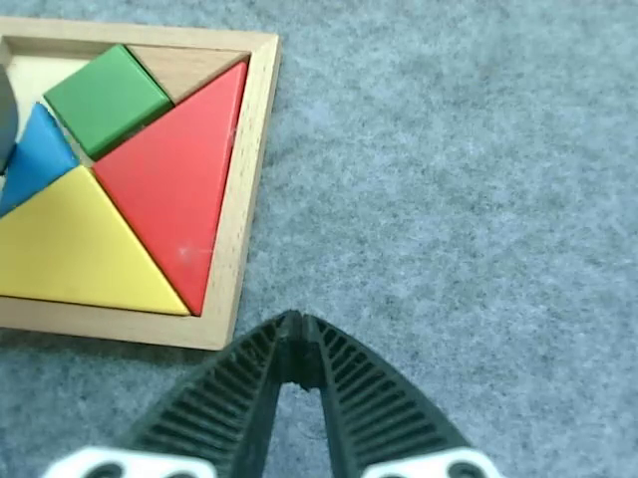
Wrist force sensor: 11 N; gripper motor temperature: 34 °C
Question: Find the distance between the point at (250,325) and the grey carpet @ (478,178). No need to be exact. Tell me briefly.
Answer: Measured point to point, the point at (250,325) and the grey carpet @ (478,178) are 95 millimeters apart.

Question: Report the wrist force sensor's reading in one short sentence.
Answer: The wrist force sensor reads 11 N.

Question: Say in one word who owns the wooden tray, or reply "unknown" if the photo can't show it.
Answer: Unknown

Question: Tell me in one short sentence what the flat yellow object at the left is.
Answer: It is a triangular puzzle piece.

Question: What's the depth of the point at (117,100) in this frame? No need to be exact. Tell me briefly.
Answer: From the lens, the point at (117,100) is about 164 millimeters away.

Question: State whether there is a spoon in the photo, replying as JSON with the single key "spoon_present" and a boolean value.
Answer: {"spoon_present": false}

